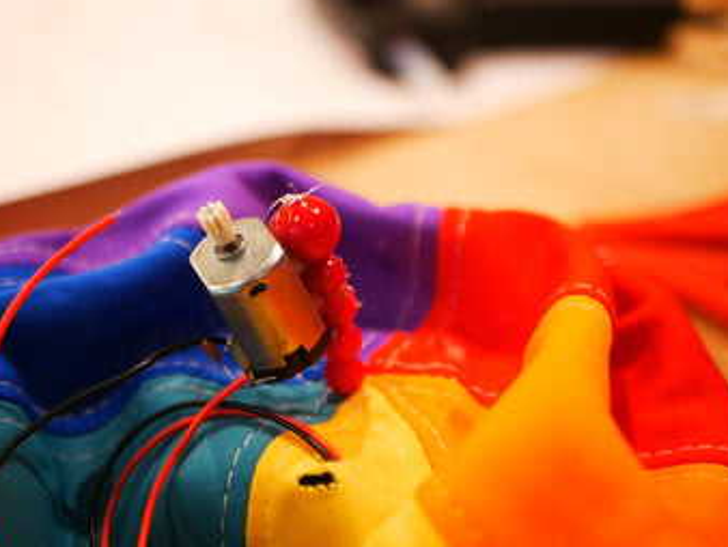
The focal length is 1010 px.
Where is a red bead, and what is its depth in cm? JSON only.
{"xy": [306, 227], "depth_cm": 17.7}
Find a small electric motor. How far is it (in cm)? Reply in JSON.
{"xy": [259, 296], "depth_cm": 16.8}
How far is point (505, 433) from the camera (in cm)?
16.3
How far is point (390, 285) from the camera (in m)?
0.229
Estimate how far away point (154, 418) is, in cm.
20.1
